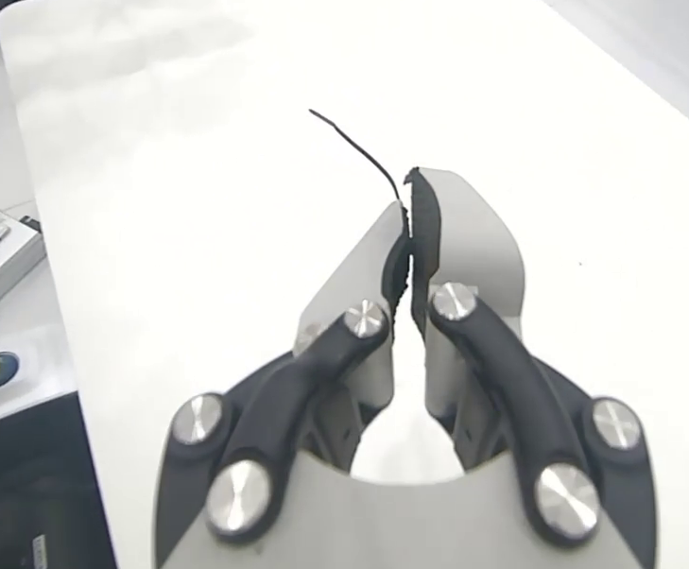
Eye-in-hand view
Q: What's the range from the camera to pixel 593,385? Use a full sentence.
A: From where the picture was taken, pixel 593,385 is about 29.4 cm away.
Q: Guess how far pixel 104,19 is from the lens. Use a full sentence.
A: Pixel 104,19 is at a depth of 46.9 cm.
Q: What distance separates pixel 398,418 from the camera? Use a full sentence.
A: From the viewpoint of this photo, pixel 398,418 is 30.1 cm away.
Q: Give me the depth of pixel 54,96. Use a full sentence.
A: The depth at pixel 54,96 is 42.9 cm.
